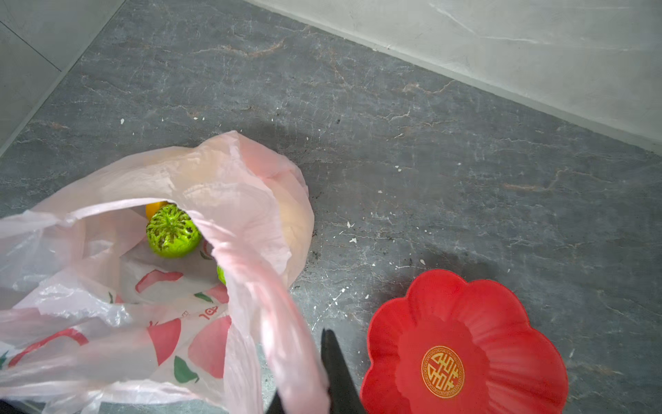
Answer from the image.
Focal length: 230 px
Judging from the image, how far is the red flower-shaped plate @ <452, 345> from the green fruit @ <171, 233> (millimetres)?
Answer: 408
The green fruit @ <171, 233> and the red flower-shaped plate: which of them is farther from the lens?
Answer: red flower-shaped plate
